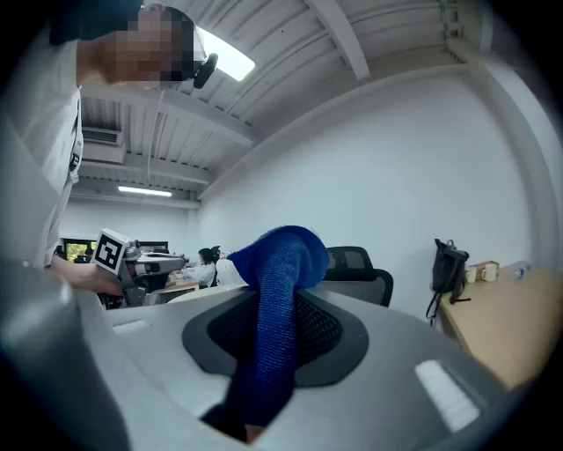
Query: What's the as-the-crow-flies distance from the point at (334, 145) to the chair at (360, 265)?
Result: About 41 in, straight-line.
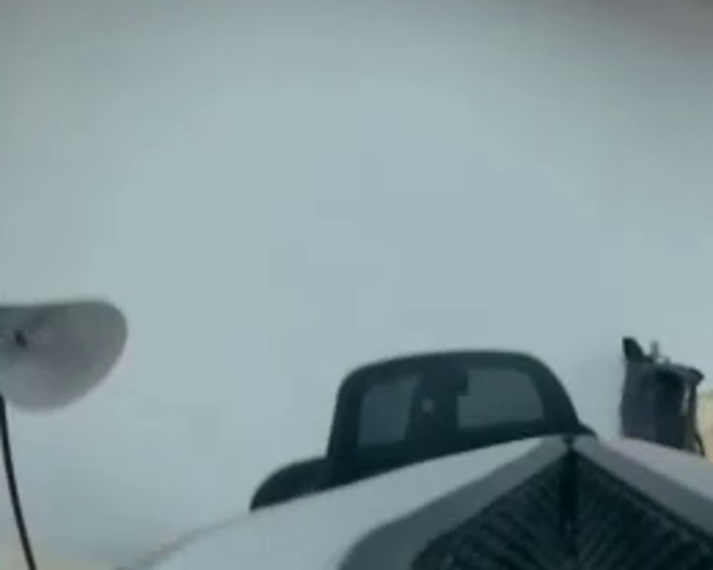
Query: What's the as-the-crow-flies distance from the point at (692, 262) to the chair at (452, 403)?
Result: About 42 in, straight-line.
